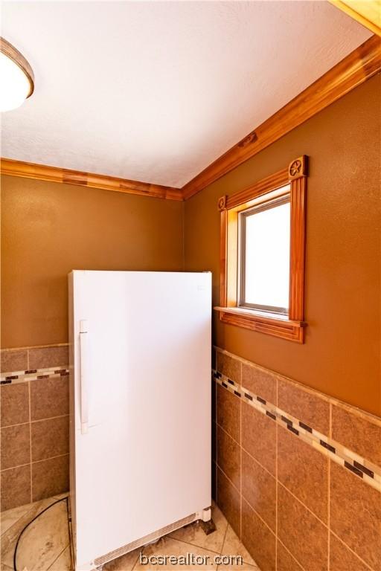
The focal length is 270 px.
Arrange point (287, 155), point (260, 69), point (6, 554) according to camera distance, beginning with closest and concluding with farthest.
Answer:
point (260, 69)
point (287, 155)
point (6, 554)

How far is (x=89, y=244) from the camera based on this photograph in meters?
1.99

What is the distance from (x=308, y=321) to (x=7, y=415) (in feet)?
6.42

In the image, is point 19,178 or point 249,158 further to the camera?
point 19,178

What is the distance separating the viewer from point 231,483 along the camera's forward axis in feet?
5.43

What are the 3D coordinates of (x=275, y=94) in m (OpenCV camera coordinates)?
(0.35, -0.79, 1.10)

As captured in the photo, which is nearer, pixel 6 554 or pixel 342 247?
pixel 342 247

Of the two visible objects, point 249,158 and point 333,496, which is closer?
point 333,496

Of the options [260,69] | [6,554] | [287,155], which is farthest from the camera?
[6,554]

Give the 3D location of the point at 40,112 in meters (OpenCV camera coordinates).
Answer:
(-0.69, -0.80, 1.23)

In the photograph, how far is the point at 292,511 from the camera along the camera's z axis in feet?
3.96

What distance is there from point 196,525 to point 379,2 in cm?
235

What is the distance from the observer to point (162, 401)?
1515 millimetres

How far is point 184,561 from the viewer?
146 centimetres

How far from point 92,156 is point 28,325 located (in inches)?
47.1

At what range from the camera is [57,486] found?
6.27ft

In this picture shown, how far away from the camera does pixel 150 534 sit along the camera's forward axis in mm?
1483

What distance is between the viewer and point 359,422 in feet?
3.05

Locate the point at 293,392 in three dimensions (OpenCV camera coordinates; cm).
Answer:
(46, 48, 119)

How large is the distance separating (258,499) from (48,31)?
2156 millimetres

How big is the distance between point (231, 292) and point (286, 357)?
61 cm

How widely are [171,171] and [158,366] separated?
1327 millimetres

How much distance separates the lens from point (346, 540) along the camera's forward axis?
3.20ft
